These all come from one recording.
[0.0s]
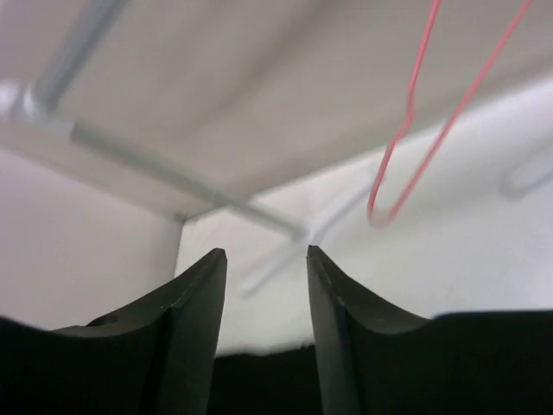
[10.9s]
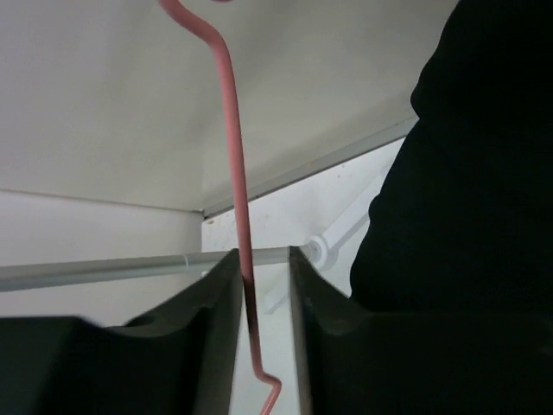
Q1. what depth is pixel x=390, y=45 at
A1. I'd estimate 32.2 centimetres.

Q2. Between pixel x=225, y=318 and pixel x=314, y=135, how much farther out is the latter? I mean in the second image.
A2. Pixel x=314, y=135 is 41.1 centimetres farther back.

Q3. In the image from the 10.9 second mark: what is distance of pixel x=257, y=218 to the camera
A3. Pixel x=257, y=218 sits about 73.2 centimetres away.

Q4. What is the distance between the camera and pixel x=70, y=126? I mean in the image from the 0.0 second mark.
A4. Roughly 33.2 centimetres.

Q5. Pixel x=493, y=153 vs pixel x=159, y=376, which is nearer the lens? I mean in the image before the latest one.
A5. It's pixel x=159, y=376.

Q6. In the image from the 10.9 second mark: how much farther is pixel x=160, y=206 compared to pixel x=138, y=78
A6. About 56.1 centimetres further away.

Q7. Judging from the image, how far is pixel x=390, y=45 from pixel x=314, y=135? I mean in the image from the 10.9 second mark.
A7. Somewhere around 20.4 centimetres.

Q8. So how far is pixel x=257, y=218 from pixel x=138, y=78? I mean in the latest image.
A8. Around 41.4 centimetres.

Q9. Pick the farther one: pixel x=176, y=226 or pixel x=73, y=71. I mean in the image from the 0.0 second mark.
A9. I think pixel x=176, y=226.

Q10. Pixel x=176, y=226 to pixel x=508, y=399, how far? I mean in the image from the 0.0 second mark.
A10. Just about 107.2 centimetres.

